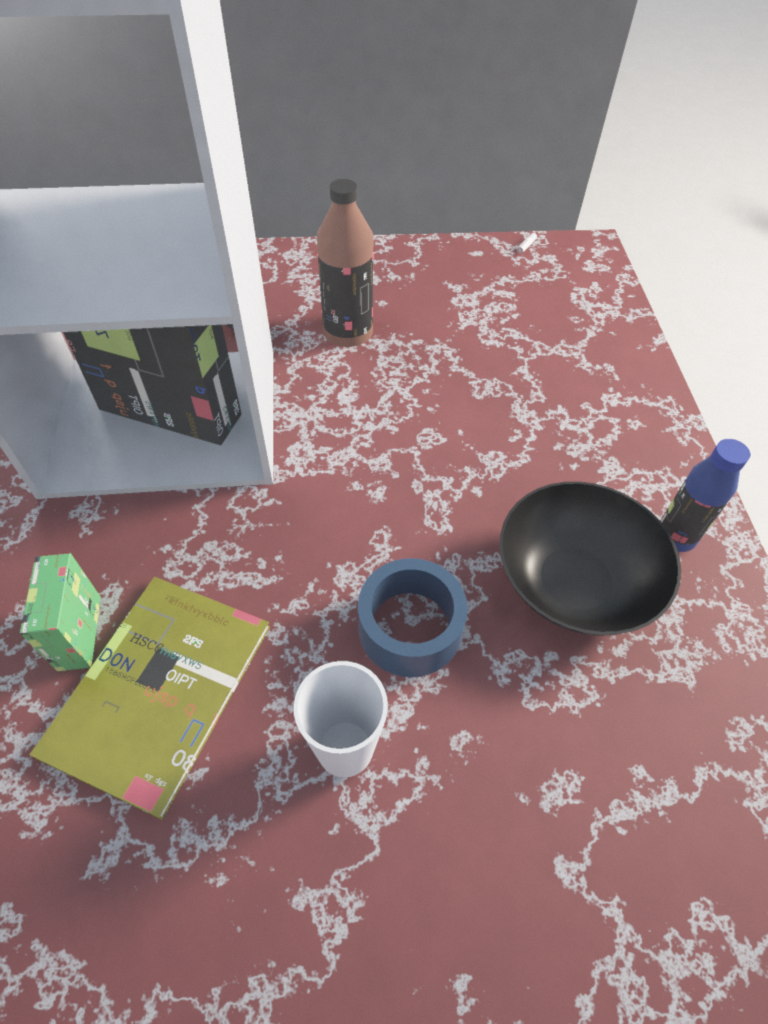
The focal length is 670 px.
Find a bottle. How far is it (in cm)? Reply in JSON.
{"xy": [345, 269], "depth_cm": 79.3}
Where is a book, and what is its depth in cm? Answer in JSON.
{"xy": [153, 696], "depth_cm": 60.3}
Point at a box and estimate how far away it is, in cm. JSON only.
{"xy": [61, 612], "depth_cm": 57.1}
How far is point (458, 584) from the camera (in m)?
0.631
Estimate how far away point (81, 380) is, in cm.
83.4
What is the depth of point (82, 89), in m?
1.014
